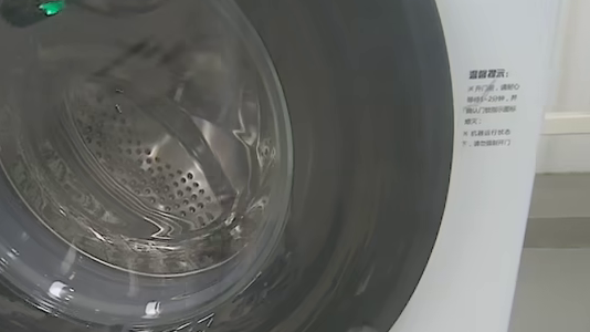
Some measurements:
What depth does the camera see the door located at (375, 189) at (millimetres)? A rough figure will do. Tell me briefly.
From the viewpoint of this photo, the door located at (375, 189) is 338 mm away.
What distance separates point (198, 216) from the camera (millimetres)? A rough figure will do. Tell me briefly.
The camera is separated from point (198, 216) by 432 mm.
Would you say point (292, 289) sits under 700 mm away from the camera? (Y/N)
Y
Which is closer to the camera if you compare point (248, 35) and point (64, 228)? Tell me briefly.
Comparing point (248, 35) and point (64, 228), the smaller distance from the camera belongs to point (248, 35).
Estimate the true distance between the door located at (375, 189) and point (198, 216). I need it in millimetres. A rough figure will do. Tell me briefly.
Point (198, 216) lies at a distance from the door located at (375, 189) of about 158 mm.
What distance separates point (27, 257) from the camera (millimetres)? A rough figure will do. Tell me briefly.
The range from the camera to point (27, 257) is 434 mm.
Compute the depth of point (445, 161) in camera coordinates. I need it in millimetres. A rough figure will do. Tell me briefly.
The estimated depth of point (445, 161) from the camera is 322 mm.
